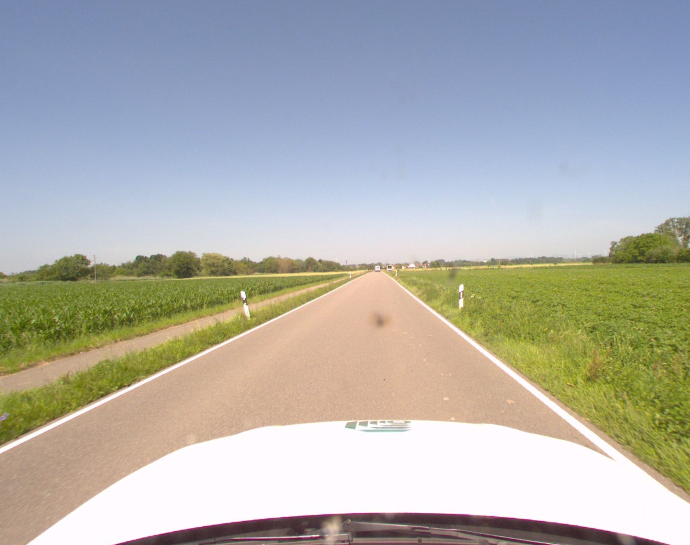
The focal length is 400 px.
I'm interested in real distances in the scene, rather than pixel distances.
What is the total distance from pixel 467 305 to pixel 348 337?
4960mm

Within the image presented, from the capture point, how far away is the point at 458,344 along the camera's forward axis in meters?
7.89

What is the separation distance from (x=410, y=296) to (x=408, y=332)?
13.2 meters

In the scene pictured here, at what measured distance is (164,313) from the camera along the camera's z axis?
17686 mm

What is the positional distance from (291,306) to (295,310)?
36.2 inches

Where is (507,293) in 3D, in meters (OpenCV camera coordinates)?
(8.08, 1.03, 19.47)

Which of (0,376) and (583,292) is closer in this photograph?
(0,376)

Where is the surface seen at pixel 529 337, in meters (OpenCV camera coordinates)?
(3.50, 1.20, 7.38)

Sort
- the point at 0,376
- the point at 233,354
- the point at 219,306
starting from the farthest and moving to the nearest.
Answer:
1. the point at 219,306
2. the point at 0,376
3. the point at 233,354

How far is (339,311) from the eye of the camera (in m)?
15.2

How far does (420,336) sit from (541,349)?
2984 mm

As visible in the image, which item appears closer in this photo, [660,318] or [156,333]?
[660,318]

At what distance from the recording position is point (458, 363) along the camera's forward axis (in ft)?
20.4

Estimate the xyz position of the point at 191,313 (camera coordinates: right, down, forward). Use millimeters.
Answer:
(-6851, 1808, 18833)

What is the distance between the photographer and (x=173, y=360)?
25.4 feet

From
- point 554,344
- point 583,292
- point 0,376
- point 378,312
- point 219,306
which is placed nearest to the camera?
point 554,344

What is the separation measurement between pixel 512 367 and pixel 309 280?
47.5 metres

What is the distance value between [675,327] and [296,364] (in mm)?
7824

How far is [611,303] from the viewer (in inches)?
507

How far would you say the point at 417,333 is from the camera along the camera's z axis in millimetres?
9358

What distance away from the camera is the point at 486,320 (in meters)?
9.27

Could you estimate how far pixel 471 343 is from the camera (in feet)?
26.0
